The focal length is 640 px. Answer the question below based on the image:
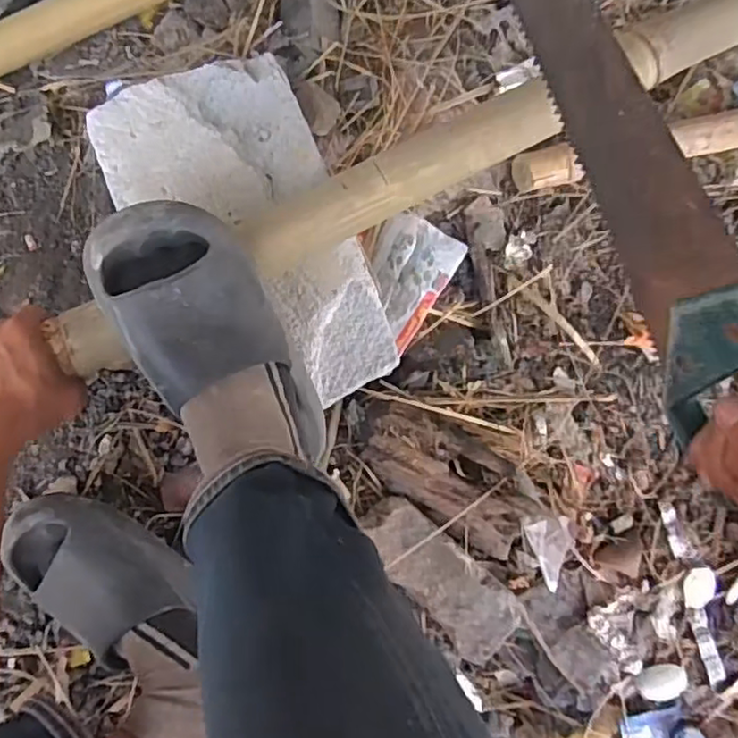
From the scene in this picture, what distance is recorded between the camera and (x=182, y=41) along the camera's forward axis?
0.667 metres

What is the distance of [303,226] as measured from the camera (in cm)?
53.1

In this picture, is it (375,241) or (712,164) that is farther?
(712,164)

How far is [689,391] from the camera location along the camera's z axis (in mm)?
368

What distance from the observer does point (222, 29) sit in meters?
0.661

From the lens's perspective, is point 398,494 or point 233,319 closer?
point 233,319

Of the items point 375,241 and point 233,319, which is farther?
point 375,241

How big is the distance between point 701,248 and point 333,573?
0.231 m

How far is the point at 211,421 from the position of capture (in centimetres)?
47.6

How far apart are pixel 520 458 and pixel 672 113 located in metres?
0.413

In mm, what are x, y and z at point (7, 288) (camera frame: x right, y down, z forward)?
(-383, -86, 624)

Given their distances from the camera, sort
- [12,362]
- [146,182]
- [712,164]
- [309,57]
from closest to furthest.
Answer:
[12,362] → [146,182] → [309,57] → [712,164]

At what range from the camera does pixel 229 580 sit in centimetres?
31.4

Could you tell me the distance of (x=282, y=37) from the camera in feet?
2.149

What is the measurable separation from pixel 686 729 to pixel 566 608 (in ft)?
0.520

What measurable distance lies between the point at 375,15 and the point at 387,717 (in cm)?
69.9

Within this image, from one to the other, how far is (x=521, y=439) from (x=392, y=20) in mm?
482

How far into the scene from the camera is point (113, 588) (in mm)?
545

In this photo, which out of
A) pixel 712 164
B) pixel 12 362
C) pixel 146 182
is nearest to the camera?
pixel 12 362

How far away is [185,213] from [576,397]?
454 millimetres

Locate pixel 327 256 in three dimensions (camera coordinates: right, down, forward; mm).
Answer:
(-41, -103, 572)

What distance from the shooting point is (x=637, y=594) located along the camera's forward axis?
27.33 inches

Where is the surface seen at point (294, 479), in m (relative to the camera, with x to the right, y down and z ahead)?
(-0.050, 0.067, 0.410)
